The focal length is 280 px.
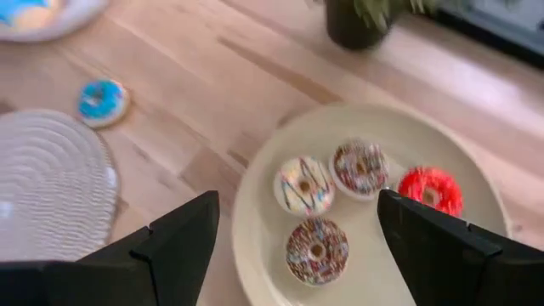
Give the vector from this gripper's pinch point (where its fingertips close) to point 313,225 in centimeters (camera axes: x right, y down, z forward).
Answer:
(1.7, 3.7, 10.6)

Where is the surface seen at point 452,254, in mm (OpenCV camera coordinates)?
(44, 25, 68)

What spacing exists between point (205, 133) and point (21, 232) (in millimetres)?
180

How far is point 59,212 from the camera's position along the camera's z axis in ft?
0.793

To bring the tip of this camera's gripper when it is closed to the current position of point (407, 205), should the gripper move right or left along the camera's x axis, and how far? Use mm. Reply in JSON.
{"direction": "right", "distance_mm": 32}

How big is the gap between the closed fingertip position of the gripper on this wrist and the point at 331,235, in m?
0.118

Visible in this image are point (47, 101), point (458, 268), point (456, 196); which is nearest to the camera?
point (458, 268)

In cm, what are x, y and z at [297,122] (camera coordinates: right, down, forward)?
(1.7, -2.7, 23.5)

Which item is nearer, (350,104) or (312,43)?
(350,104)

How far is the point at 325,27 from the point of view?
293mm

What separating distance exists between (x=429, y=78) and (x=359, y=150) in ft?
0.405

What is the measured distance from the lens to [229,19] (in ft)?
0.993

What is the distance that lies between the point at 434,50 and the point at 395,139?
0.384 ft

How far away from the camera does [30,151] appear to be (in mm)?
261

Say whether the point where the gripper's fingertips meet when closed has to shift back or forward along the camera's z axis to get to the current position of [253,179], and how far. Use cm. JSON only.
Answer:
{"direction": "forward", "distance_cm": 11.8}

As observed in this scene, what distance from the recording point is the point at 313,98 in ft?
0.889

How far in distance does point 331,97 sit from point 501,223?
0.568 ft

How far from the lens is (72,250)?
0.232 meters

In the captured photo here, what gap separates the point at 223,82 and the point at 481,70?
0.258 m

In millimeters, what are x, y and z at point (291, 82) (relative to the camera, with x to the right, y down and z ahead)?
(14, -72, 276)

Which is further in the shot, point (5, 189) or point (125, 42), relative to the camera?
point (125, 42)

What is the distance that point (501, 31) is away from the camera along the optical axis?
10.61 inches

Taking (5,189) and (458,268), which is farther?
(5,189)

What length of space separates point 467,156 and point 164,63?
301 millimetres

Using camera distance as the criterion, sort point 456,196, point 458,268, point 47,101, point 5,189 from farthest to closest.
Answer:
point 47,101 > point 5,189 > point 456,196 > point 458,268

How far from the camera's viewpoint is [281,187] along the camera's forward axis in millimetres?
220

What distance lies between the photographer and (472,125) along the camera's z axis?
258 mm
